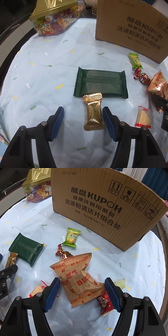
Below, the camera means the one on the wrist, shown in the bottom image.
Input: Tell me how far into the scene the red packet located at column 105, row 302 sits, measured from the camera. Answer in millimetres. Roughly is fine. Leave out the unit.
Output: 107
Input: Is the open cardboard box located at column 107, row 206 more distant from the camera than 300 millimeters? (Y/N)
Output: N
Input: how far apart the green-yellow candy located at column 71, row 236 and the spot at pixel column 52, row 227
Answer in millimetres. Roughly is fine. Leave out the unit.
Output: 63
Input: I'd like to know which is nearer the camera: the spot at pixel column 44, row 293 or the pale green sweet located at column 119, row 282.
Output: spot at pixel column 44, row 293
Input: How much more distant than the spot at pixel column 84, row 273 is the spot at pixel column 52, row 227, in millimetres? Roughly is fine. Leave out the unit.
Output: 75
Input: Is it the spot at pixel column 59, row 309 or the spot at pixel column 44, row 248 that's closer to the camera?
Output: spot at pixel column 59, row 309
